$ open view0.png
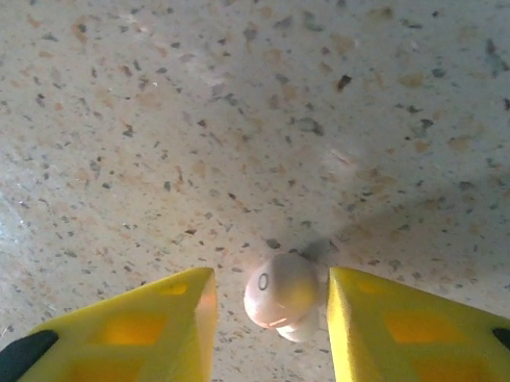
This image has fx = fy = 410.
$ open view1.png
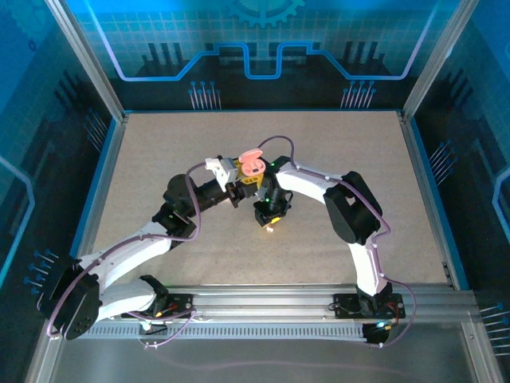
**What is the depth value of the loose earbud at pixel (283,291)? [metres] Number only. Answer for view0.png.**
0.097

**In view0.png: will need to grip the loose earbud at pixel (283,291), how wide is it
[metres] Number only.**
0.019

